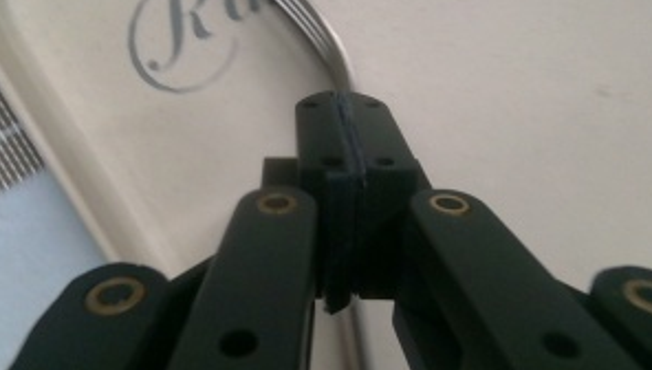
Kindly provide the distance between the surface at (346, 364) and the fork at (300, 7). 10.1 centimeters
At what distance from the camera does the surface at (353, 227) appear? 8.7 centimeters
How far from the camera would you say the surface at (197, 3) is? 13.0 centimeters
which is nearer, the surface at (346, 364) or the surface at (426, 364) The surface at (426, 364)
